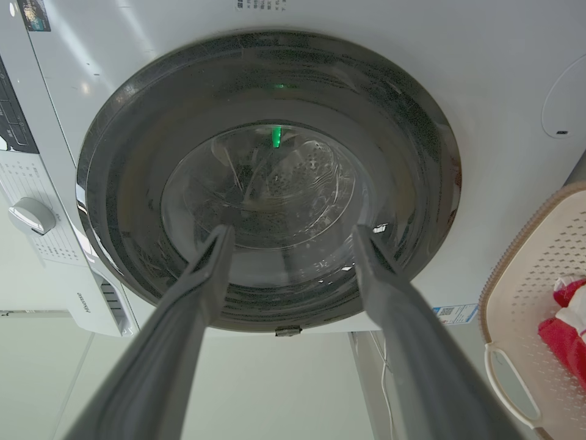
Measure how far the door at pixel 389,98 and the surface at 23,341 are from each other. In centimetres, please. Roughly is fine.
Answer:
Looks like 179 centimeters.
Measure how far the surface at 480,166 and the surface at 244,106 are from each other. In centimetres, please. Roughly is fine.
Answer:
Looks like 34 centimeters.
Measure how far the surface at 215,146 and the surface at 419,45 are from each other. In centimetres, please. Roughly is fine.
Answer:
Looks like 26 centimeters.
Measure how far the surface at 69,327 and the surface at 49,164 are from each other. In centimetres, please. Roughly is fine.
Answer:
Looks like 135 centimeters.
